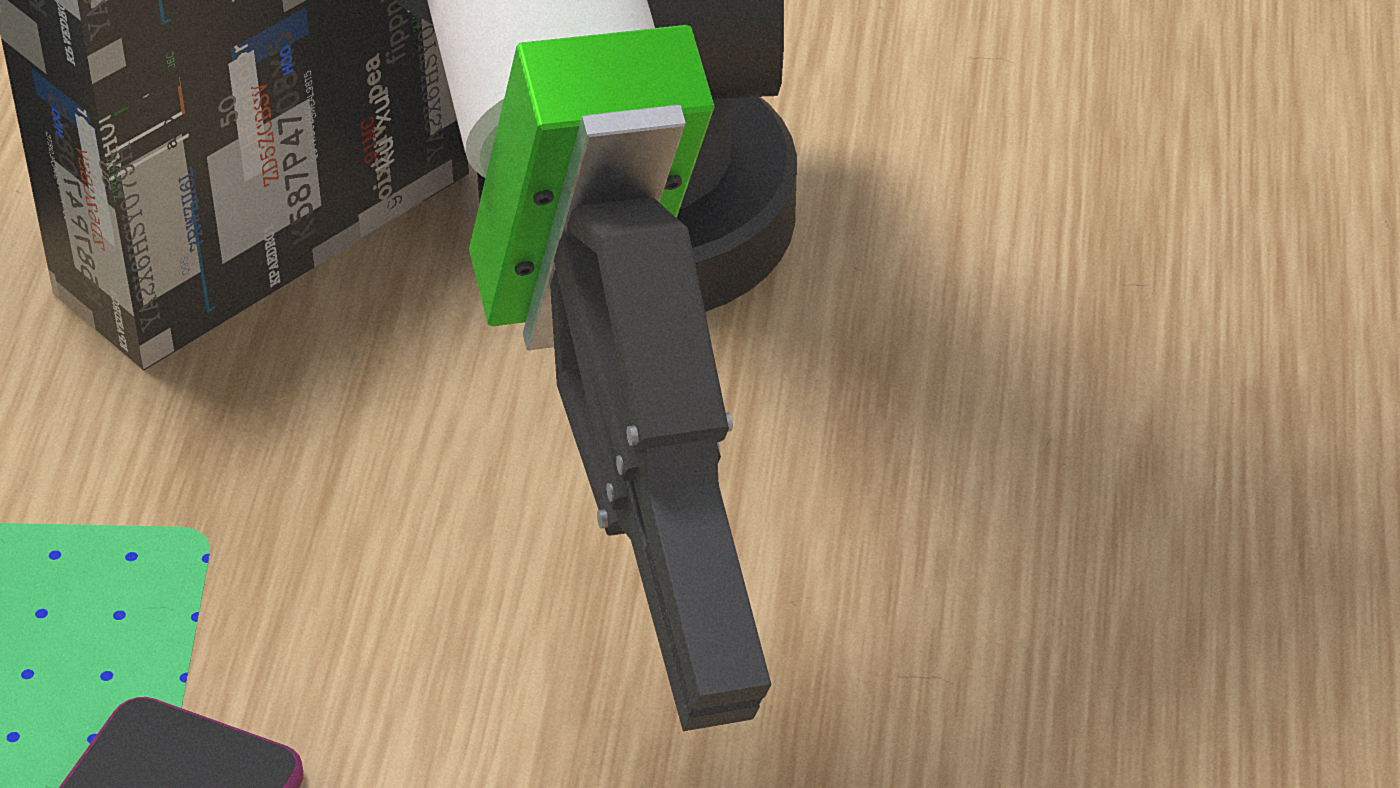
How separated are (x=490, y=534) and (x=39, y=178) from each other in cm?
21.5

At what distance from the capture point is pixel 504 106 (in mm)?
749

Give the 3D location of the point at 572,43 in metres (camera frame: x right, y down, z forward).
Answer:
(-0.030, -0.083, 0.731)

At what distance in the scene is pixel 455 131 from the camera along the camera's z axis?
1.212 metres

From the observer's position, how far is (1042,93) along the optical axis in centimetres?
126.9

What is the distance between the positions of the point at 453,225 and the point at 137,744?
0.278m

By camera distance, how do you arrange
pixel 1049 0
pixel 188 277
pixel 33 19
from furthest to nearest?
1. pixel 1049 0
2. pixel 188 277
3. pixel 33 19

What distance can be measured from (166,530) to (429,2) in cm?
36.3

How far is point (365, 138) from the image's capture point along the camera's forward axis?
3.854ft

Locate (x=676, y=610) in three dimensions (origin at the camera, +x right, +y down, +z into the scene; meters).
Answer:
(-0.005, 0.050, 0.708)

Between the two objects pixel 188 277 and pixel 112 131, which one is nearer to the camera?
pixel 112 131

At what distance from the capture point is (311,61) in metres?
1.129

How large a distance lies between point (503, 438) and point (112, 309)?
154mm

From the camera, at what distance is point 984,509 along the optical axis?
1.107m

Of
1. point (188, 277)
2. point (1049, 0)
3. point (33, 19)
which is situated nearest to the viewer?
point (33, 19)

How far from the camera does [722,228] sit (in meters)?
1.159

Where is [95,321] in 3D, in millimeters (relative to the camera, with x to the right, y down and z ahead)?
(-228, -27, 1165)

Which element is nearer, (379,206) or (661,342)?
(661,342)

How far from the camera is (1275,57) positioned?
1.285 m

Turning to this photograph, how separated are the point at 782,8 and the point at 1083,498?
20.6cm

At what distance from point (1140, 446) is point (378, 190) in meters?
0.309

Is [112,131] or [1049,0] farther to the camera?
[1049,0]

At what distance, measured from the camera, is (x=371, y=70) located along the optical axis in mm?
1156
